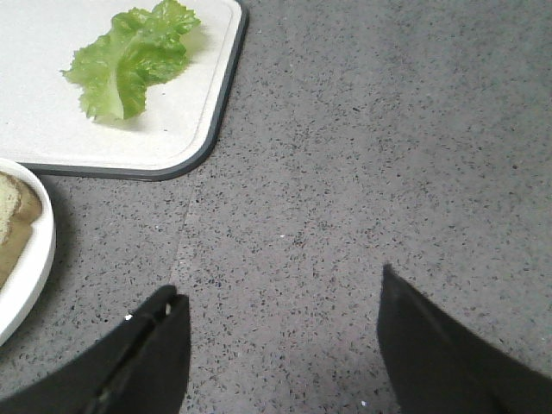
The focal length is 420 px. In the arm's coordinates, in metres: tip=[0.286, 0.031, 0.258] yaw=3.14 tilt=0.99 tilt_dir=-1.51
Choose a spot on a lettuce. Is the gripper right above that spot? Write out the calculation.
Lettuce: pixel (130, 61)
Going straight down, the gripper lands at: (312, 412)
Gap right in the picture ≈ -0.143 m
Gap up in the picture ≈ 0.286 m
Picture right, in the arm's axes = (cos(yaw), sin(yaw)) = (cos(3.14), sin(3.14)) = (-1.000, 0.002)
Picture up, in the arm's axes = (-sin(yaw), cos(yaw)) = (-0.002, -1.000)
Move = gap right * picture right + gap up * picture up = -0.143 * (-1.000, 0.002) + 0.286 * (-0.002, -1.000) = (0.142, -0.286) m
New position = tip + move = (0.286, 0.031) + (0.142, -0.286) = (0.428, -0.255) m
Distance to move = sqrt(0.142^2 + (-0.286)^2) = 0.319 m
Lined up (within 0.02 m)? 0.319 >= 0.02, so no
